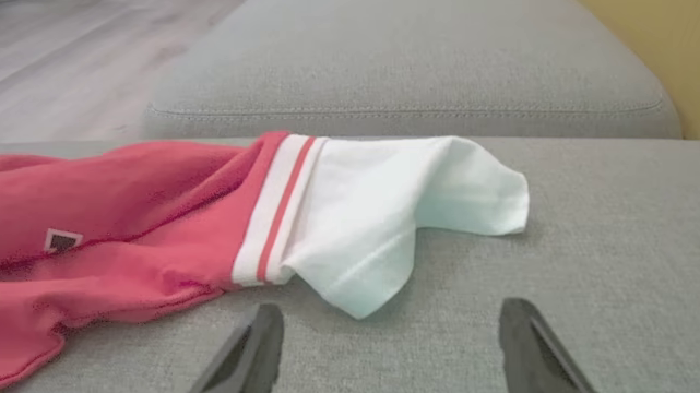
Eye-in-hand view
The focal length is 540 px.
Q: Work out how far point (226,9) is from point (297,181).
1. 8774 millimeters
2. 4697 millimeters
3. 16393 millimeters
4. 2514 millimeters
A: 4.
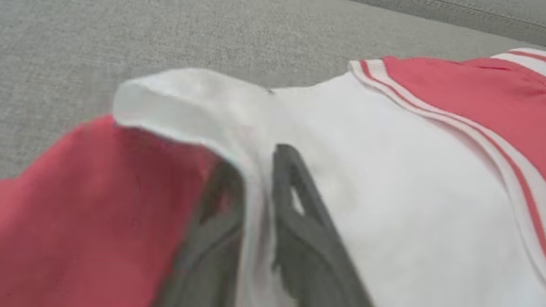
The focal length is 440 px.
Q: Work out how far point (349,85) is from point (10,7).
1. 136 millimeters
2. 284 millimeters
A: 1.
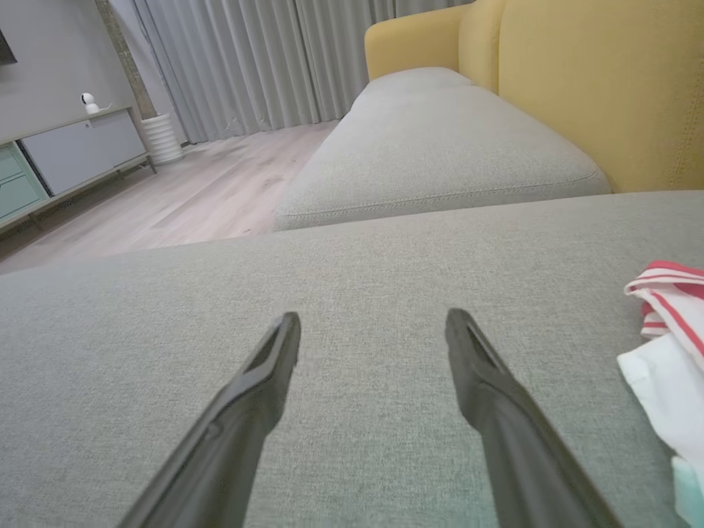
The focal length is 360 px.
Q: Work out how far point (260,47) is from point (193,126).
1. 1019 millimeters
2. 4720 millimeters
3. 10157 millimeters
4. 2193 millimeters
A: 1.
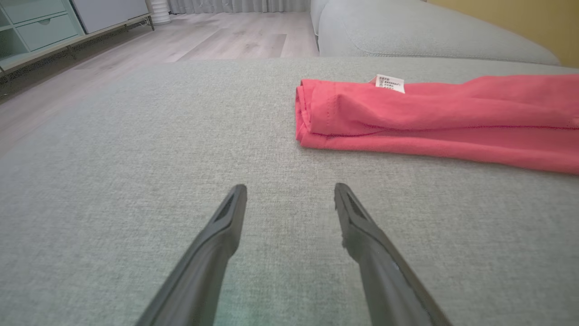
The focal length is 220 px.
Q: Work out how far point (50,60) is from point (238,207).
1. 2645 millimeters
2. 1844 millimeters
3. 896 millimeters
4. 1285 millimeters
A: 1.
